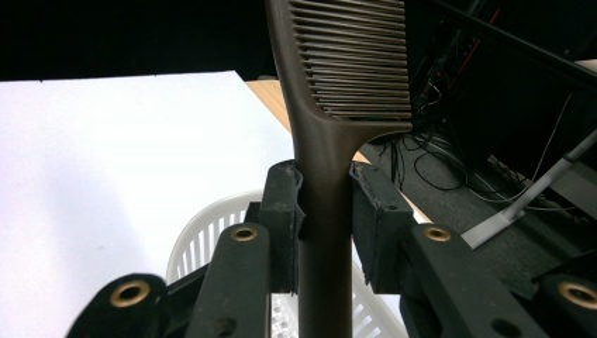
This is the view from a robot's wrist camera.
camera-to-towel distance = Not in view.
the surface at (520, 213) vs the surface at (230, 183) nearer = The surface at (230, 183).
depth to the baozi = Baozi not found.
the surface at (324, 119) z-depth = 9.5cm.
